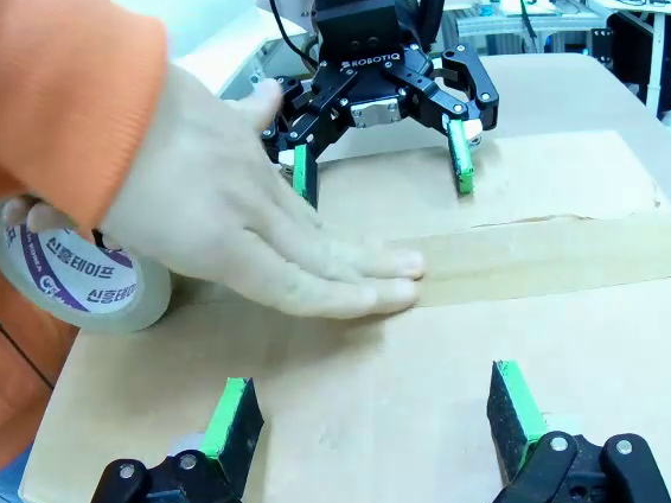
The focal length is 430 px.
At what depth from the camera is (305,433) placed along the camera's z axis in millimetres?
140

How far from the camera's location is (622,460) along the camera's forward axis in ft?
0.24

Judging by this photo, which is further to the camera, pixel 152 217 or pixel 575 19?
pixel 575 19

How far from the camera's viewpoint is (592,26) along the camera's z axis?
4.211 feet

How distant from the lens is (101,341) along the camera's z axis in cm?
20.3

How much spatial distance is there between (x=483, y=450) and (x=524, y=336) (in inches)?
2.06

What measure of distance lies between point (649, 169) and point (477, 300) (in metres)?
0.34

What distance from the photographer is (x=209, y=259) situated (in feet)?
0.45

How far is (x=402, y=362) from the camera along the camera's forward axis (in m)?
0.15

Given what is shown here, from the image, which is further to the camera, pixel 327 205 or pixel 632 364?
pixel 327 205

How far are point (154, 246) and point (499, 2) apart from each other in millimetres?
1727

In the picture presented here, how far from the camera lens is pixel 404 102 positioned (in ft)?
0.78

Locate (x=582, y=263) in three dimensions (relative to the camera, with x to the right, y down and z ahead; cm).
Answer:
(11.2, 0.5, 17.2)

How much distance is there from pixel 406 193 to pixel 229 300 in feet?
0.37

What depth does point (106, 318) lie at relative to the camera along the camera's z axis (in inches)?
7.66

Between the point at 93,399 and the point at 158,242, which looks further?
the point at 93,399

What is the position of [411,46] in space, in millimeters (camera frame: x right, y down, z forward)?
(47, -128, 245)
